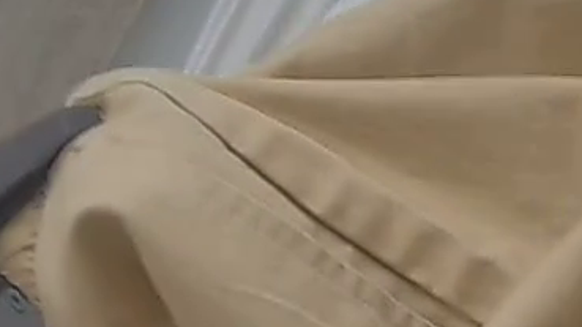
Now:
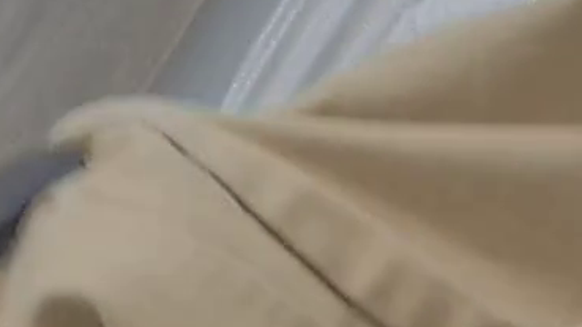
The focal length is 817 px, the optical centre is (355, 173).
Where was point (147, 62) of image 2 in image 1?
[112, 26]
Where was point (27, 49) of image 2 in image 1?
out of view
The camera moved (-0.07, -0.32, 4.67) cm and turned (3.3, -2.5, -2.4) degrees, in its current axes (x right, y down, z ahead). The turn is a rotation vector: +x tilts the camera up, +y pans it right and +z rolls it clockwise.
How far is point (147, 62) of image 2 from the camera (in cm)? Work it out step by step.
Same point in image 1: (112, 26)
Lens distortion: too large to triangulate
Depth ≈ 99.3 cm
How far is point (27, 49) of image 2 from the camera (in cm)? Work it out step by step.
Same point in image 1: out of view, so can't triangulate
Depth ≈ 93.1 cm
